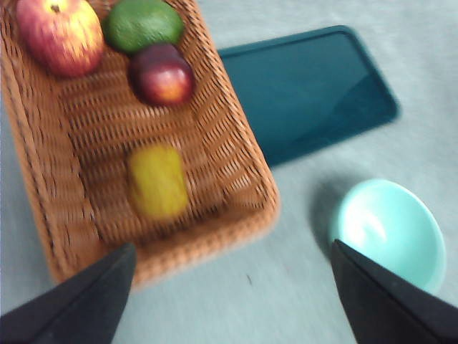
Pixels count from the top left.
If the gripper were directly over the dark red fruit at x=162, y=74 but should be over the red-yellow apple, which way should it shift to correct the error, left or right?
Left

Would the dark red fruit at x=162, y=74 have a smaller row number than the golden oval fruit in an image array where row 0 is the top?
Yes

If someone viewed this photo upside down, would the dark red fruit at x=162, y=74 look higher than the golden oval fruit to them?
No

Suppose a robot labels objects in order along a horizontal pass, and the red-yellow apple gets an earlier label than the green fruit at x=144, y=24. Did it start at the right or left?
Left

